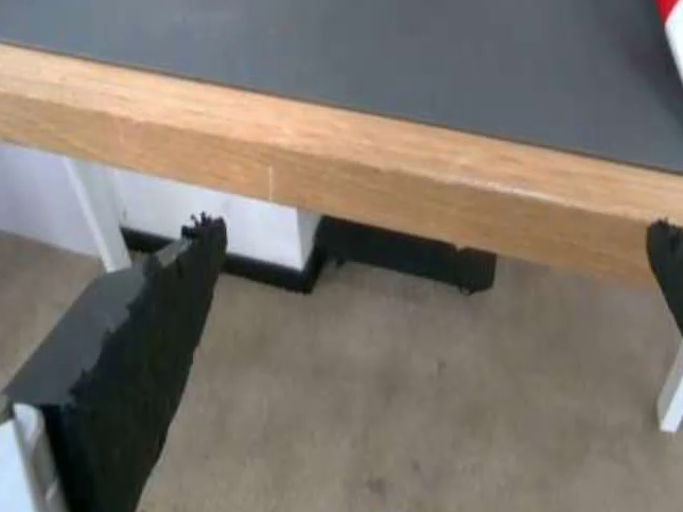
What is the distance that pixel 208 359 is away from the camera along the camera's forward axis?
1.20 m

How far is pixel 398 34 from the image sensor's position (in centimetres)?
25.9

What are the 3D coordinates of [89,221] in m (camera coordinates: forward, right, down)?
(1.301, -0.591, -0.062)

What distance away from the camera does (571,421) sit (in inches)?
41.03

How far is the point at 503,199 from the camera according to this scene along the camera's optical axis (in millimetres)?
181

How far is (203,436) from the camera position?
108.4cm

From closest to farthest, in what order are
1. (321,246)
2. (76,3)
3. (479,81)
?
1. (479,81)
2. (76,3)
3. (321,246)

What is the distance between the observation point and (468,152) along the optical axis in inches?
7.64

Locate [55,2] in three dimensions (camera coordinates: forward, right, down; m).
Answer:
(0.309, -0.160, -0.108)

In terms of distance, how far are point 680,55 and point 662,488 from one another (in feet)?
3.22

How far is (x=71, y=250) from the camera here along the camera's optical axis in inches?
56.85

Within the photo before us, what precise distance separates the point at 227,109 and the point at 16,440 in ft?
0.54

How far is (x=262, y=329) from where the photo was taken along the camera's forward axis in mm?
1240

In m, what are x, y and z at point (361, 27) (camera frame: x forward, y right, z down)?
(0.266, 0.011, -0.088)

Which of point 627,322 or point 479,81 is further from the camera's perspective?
point 627,322

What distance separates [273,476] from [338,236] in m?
0.48

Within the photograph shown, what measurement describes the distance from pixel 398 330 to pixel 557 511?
1.463ft

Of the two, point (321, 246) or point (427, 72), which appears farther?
point (321, 246)

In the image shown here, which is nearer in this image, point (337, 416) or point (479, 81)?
point (479, 81)

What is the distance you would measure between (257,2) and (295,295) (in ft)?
3.36

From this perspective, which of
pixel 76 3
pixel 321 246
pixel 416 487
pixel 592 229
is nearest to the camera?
pixel 592 229

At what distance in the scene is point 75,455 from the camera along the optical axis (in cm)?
7.8

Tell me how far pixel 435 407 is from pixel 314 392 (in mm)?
257
